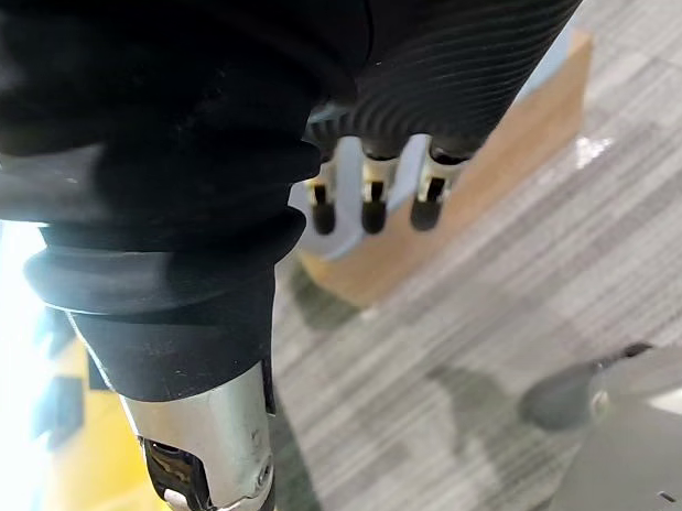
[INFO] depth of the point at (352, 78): 2.7 in
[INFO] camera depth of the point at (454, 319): 22.7 in
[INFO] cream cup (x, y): not found
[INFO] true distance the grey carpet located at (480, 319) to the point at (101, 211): 23.1 in
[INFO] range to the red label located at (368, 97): no red label in view
